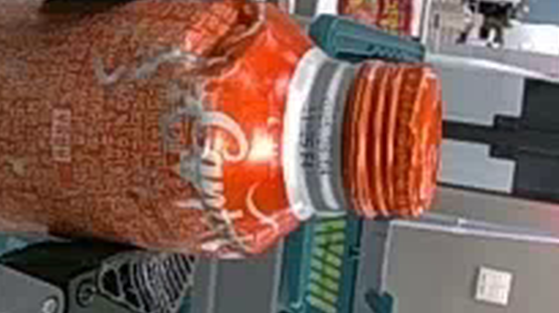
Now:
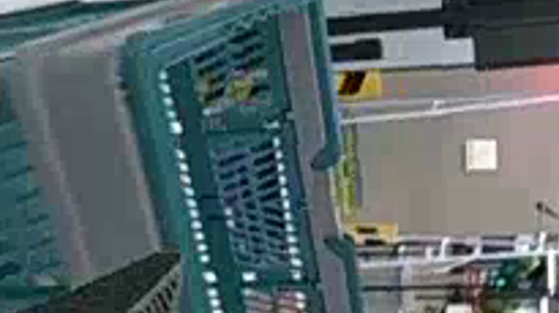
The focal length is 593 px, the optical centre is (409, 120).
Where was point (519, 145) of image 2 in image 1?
[534, 284]
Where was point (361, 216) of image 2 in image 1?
out of view
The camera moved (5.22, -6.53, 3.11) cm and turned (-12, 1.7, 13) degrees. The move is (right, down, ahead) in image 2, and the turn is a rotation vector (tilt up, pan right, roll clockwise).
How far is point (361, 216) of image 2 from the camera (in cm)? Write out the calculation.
Same point in image 1: out of view, so can't triangulate
Estimated depth ≈ 250.0 cm
